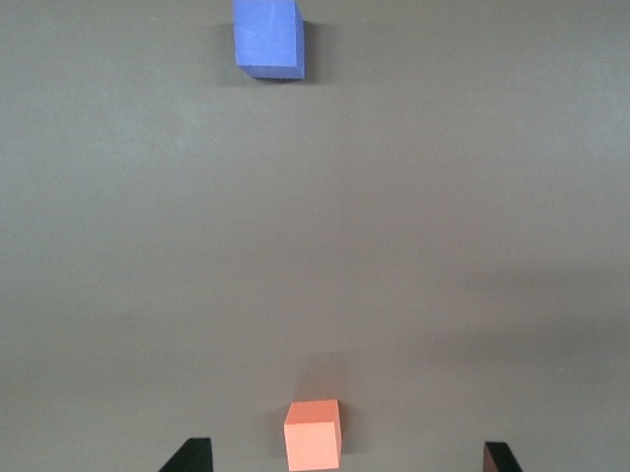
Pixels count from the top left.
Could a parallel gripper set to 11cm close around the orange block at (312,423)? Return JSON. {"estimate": true}
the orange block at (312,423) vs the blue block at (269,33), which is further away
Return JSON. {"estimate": "orange block"}
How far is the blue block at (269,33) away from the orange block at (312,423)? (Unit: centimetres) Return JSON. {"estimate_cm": 42.0}
